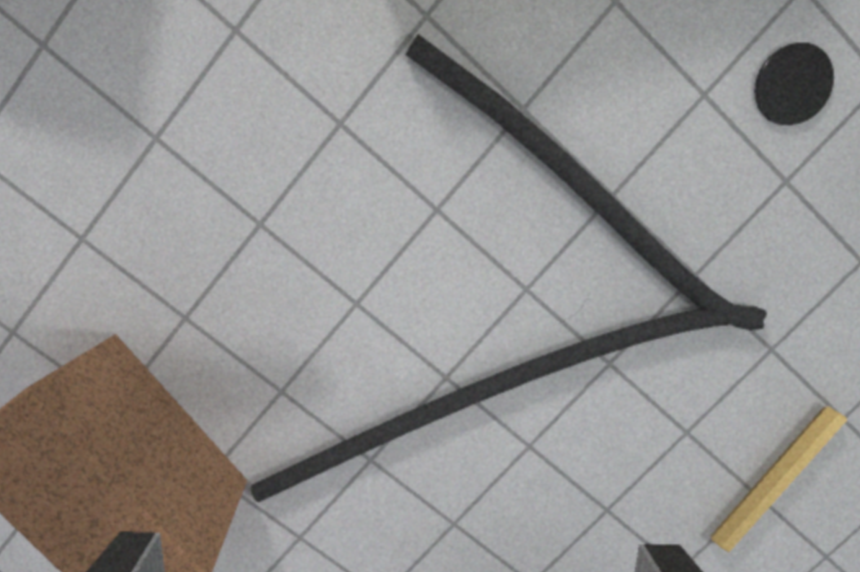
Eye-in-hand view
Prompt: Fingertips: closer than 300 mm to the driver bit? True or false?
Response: True.

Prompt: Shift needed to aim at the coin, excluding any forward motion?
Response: 123 mm right and 96 mm up.

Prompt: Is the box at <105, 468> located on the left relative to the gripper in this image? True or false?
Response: True.

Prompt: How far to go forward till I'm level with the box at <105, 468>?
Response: Approximately 37 mm.

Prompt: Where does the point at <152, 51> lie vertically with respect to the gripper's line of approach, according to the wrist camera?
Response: 104 mm up.

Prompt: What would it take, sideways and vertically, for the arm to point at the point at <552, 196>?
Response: 50 mm right and 62 mm up.

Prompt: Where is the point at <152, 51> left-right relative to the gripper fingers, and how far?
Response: 74 mm left.

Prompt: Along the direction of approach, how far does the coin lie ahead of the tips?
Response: Approximately 108 mm.

